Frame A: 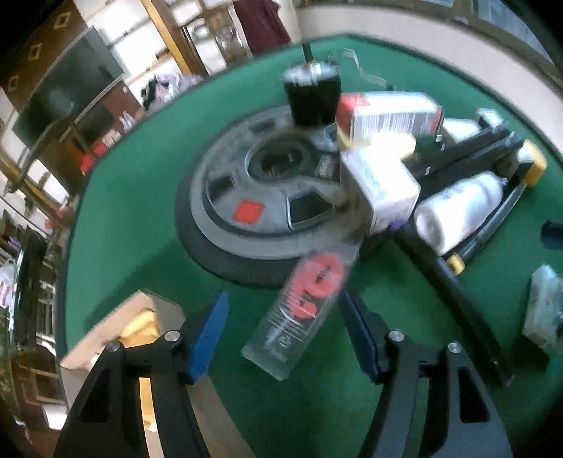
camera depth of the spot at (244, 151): 20.4 cm
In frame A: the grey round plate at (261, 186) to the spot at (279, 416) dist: 16.8 cm
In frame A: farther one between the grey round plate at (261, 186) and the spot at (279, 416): the grey round plate at (261, 186)
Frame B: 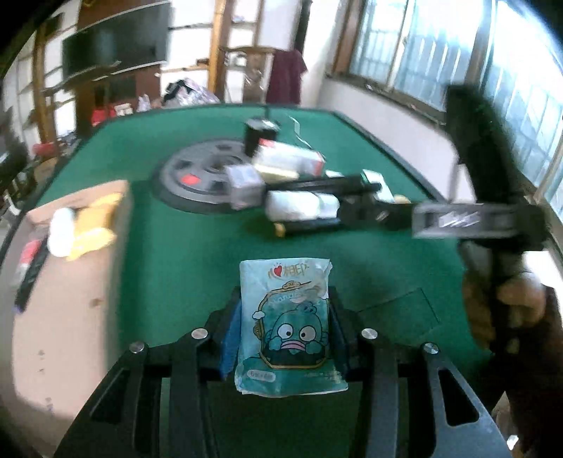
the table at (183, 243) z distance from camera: 20.1 cm
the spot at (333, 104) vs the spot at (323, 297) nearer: the spot at (323, 297)
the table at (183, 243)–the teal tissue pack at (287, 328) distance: 15.2 cm
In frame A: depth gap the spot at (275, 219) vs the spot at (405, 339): 8.8 cm
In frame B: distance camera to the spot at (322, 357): 8.7 cm
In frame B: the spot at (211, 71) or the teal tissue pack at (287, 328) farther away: the spot at (211, 71)
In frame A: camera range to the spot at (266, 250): 14.7 cm
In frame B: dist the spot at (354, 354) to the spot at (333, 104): 204.4 cm
